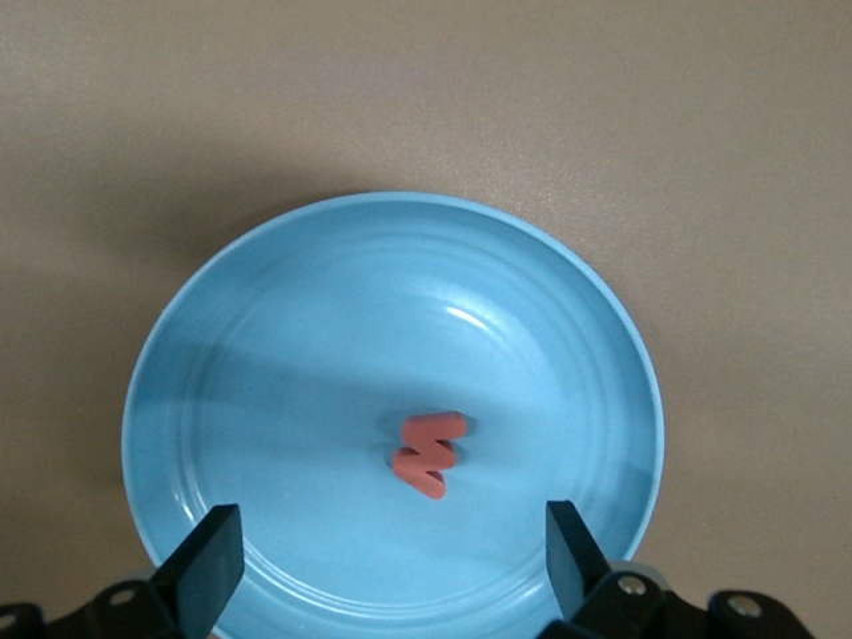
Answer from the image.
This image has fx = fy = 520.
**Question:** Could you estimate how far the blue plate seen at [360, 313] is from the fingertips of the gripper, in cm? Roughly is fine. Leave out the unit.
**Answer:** 7

